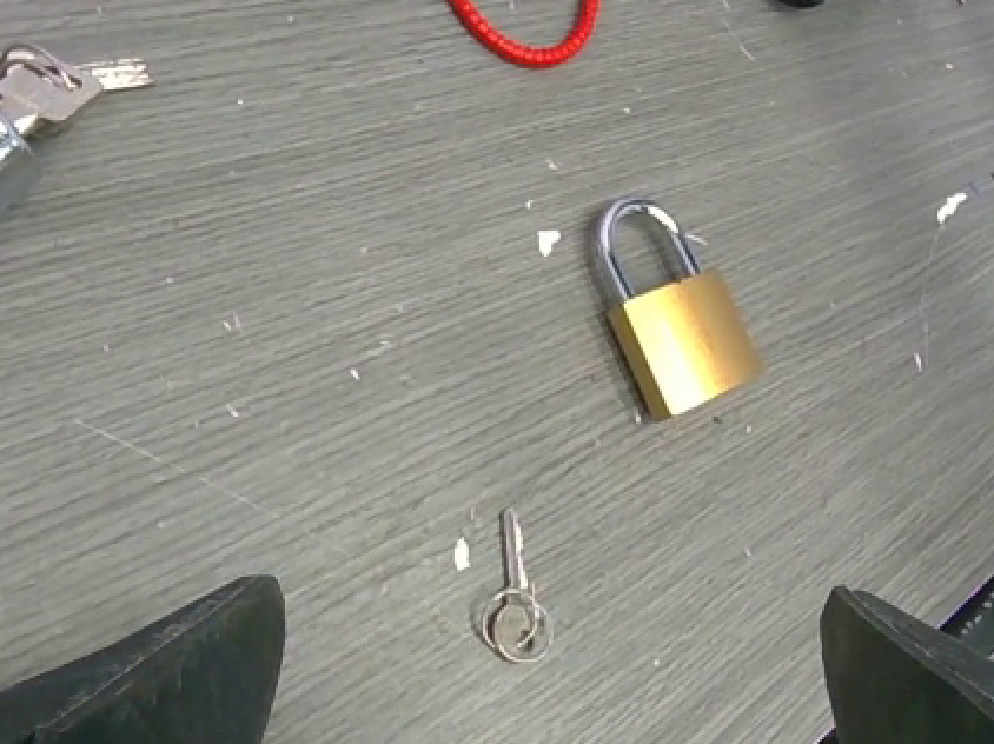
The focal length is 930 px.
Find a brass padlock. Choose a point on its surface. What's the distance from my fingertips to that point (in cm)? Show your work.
Where the fingertips would meet: pixel (549, 602), depth ≈ 14.9 cm
Brass padlock: pixel (686, 344), depth ≈ 29.4 cm
Forward = object depth - fingertip depth = 29.4 - 14.9 = 14.5 cm
Right of the fingertips ≈ 4.1 cm
Down from the fingertips ≈ -6.5 cm
Total distance = sqrt(forward^2 + right^2 + down^2) = sqrt(14.5^2 + 4.1^2 + (-6.5)^2) = 16.4 cm
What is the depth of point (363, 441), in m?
0.246
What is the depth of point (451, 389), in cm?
26.4
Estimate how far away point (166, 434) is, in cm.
21.9
